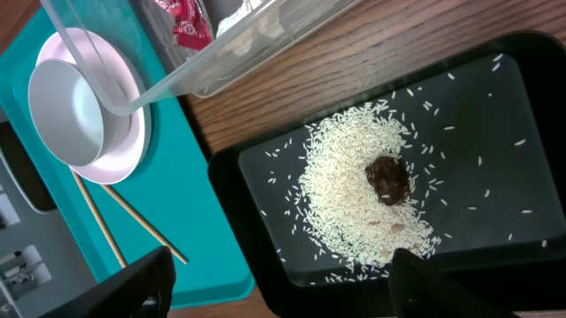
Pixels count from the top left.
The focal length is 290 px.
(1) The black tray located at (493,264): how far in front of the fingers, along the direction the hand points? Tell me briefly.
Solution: Around 11cm to go.
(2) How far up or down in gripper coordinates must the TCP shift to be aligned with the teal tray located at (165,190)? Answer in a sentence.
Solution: Move 11cm down.
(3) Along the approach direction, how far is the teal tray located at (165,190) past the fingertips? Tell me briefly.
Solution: 23cm from the fingertips.
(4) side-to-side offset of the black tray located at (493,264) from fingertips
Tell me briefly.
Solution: 18cm to the right.
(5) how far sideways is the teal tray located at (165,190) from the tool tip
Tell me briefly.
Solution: Around 14cm to the left.
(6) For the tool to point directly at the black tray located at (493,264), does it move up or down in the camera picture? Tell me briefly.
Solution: Down, as the camera sees it.
